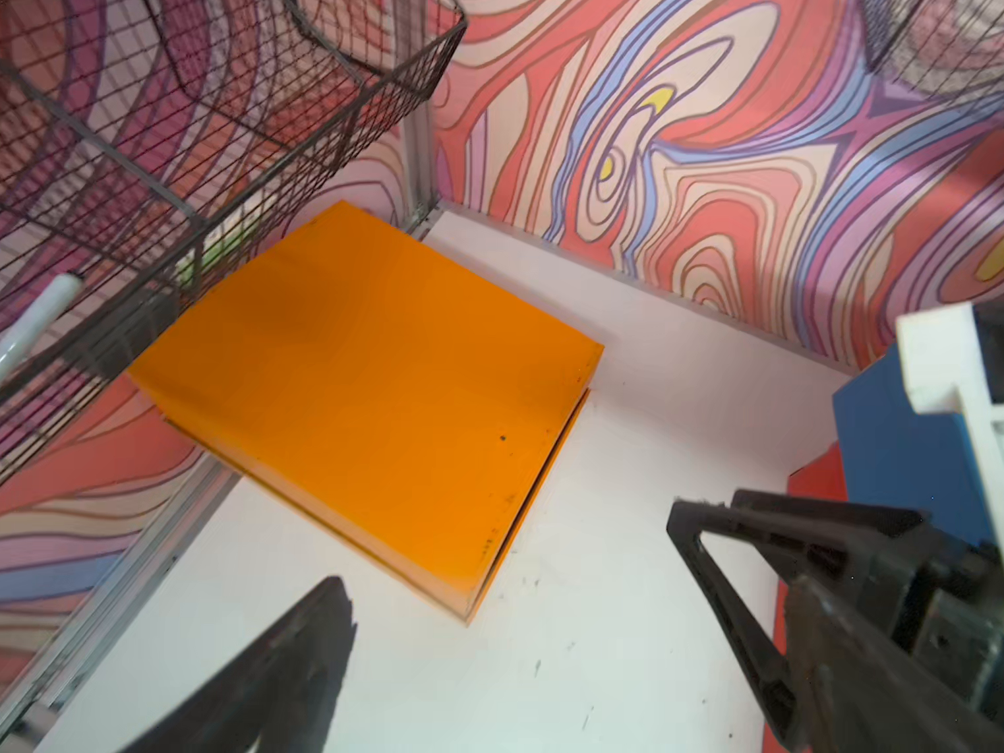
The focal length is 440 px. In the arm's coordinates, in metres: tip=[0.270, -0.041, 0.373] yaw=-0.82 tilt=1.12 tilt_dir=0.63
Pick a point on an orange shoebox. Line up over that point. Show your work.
Orange shoebox: pixel (372, 379)
Where the gripper would land: (463, 677)
Error right in the picture ≈ -0.108 m
Error up in the picture ≈ 0.195 m
Picture right, in the arm's axes = (cos(yaw), sin(yaw)) = (cos(-0.82), sin(-0.82)) = (0.682, -0.731)
Picture up, in the arm's axes = (-sin(yaw), cos(yaw)) = (0.731, 0.682)
Move = error right · picture right + error up · picture up = -0.108 · (0.682, -0.731) + 0.195 · (0.731, 0.682) = (0.069, 0.212) m
Goal = tip + move = (0.270, -0.041) + (0.069, 0.212) = (0.339, 0.171) m
Distance to move = √(0.069² + 0.212²) = 0.223 m
Lined up to begin with (within 0.02 m)? 0.223 ≥ 0.02, so no
